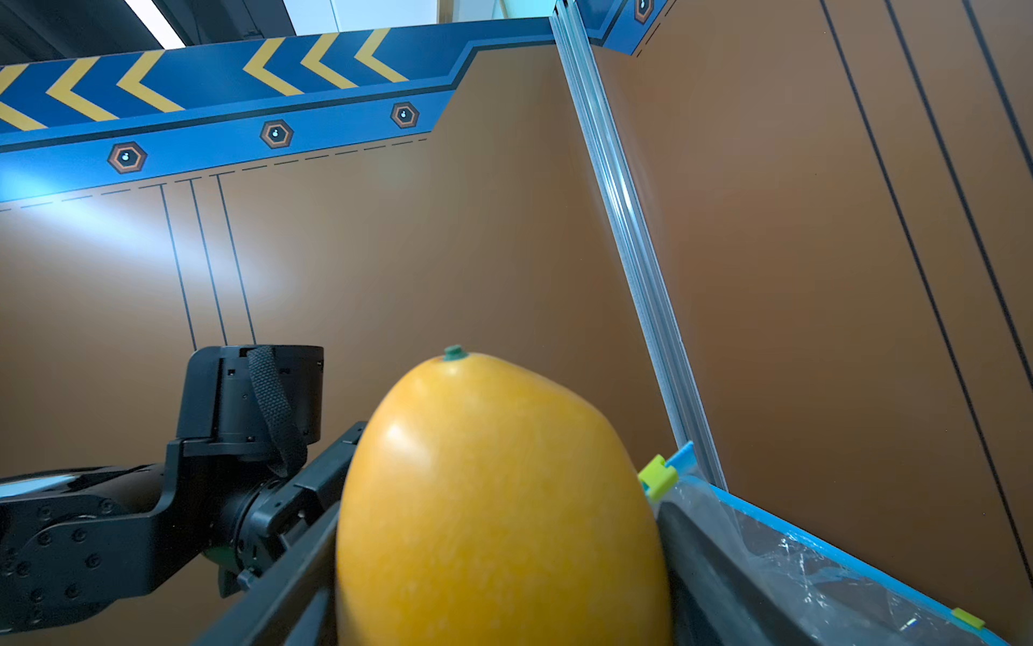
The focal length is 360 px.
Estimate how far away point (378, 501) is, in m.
0.071
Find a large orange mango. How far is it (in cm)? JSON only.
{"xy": [500, 539], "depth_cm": 6.5}
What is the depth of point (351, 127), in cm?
58.3
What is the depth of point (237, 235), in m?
0.527
